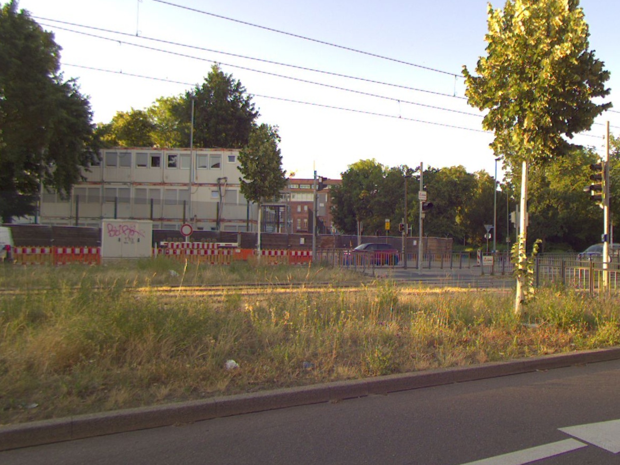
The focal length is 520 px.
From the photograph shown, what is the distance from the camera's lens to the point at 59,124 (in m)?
34.0

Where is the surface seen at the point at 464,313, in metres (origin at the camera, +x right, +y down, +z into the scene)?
(2.46, 1.23, 8.11)

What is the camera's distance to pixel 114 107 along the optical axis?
6679 centimetres

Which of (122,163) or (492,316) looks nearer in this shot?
(492,316)

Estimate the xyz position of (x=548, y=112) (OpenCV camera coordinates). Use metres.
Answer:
(4.10, -1.98, 8.65)

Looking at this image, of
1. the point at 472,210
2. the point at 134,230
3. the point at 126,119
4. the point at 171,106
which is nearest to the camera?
the point at 134,230

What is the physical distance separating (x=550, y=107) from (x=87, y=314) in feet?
26.1

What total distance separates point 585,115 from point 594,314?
309cm

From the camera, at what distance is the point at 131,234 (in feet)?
84.1

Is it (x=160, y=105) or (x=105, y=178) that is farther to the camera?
(x=160, y=105)

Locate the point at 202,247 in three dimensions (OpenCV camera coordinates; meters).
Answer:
(-6.29, 0.83, 31.55)

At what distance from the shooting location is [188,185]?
1722 inches

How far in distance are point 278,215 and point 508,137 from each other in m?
40.6

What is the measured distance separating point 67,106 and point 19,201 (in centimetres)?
2149

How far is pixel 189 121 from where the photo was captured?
5223 centimetres

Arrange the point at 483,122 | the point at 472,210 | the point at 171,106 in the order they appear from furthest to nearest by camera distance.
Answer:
the point at 472,210, the point at 171,106, the point at 483,122

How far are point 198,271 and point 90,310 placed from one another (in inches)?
420

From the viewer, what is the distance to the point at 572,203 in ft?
205

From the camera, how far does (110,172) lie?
4415 centimetres

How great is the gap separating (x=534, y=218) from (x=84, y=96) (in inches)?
2205

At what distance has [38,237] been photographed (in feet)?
106

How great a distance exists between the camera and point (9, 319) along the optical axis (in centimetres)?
707

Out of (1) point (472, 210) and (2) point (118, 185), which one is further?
(1) point (472, 210)
